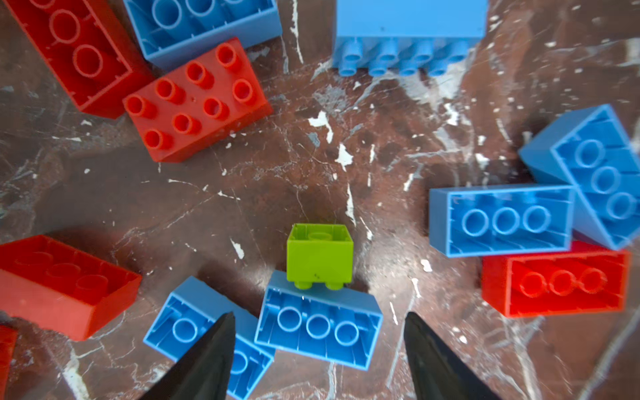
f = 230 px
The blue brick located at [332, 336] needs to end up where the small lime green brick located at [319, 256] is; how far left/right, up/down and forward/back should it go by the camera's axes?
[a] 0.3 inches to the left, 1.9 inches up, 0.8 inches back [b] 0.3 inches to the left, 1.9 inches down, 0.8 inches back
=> a
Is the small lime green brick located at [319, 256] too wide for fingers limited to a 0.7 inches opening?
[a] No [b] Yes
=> b
